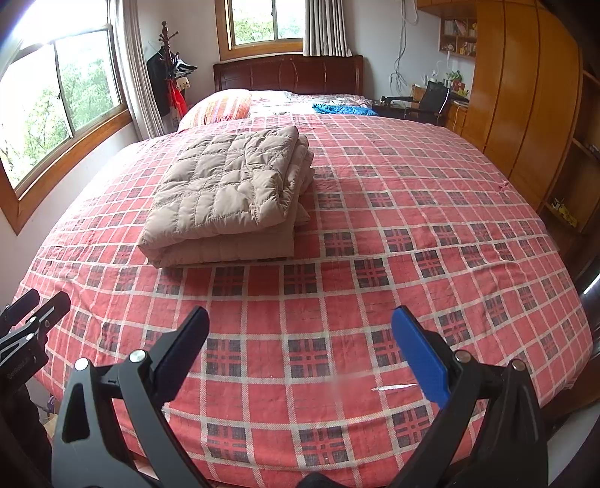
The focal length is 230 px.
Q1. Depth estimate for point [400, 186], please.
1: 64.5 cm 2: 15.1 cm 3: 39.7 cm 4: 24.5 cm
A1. 3: 39.7 cm

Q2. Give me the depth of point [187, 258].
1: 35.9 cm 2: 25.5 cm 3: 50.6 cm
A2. 2: 25.5 cm

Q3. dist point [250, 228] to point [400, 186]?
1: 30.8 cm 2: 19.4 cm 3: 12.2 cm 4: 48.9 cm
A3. 1: 30.8 cm

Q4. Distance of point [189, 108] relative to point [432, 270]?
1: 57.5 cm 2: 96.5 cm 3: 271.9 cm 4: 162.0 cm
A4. 3: 271.9 cm

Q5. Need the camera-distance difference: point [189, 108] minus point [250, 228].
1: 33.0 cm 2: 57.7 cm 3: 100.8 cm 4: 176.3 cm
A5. 4: 176.3 cm

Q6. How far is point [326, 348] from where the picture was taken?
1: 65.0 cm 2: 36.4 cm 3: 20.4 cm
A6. 3: 20.4 cm

